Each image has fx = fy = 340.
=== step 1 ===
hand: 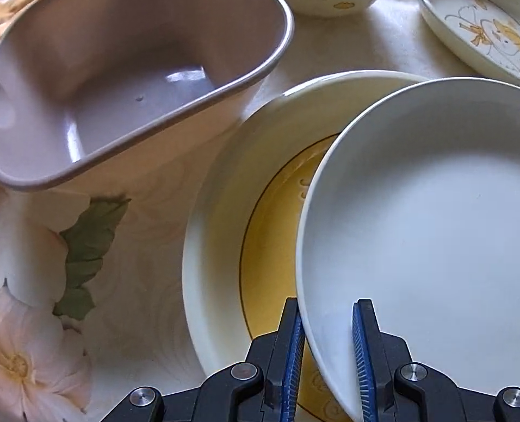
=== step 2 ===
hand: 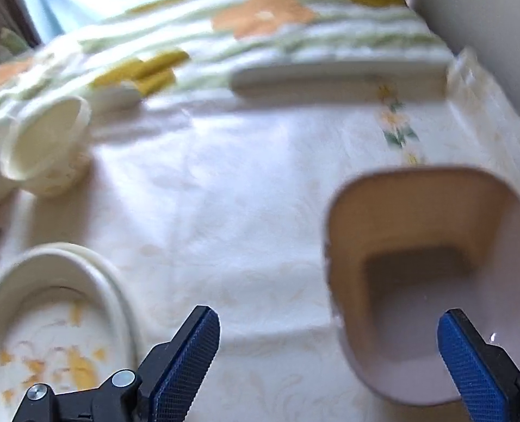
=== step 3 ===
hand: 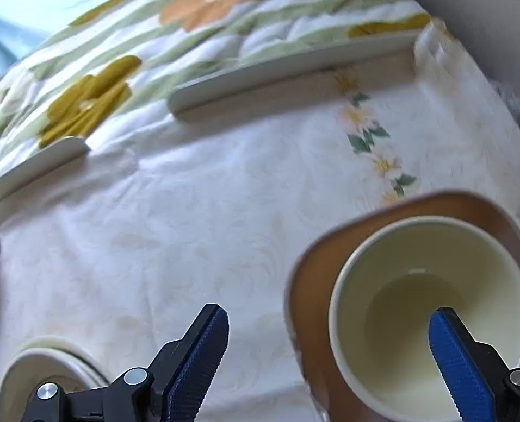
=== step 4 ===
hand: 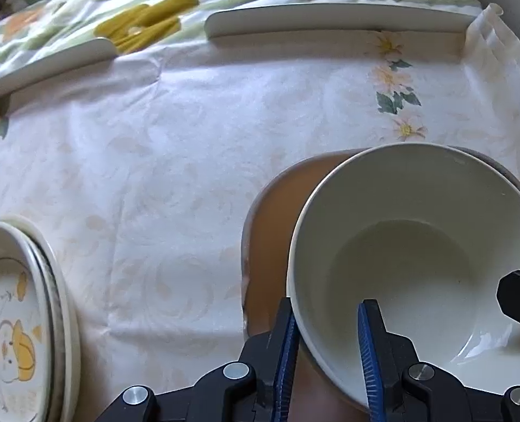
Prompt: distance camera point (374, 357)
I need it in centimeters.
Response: 8 cm

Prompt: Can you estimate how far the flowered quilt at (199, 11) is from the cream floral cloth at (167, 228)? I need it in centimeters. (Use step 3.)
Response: 70 cm

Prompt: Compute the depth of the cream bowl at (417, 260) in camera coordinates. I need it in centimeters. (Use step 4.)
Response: 14 cm

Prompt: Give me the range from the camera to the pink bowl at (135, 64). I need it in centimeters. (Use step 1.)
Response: 19 cm

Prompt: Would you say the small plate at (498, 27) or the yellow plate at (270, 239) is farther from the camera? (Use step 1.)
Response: the small plate

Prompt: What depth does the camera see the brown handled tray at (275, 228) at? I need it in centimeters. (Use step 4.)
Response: 14 cm

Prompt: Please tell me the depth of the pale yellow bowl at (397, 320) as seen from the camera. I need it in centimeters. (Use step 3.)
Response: 18 cm

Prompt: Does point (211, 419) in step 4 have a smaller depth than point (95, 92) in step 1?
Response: yes

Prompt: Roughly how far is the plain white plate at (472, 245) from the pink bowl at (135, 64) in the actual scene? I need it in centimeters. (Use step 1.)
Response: 22 cm

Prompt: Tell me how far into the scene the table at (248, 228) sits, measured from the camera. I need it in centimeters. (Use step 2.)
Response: 27 cm

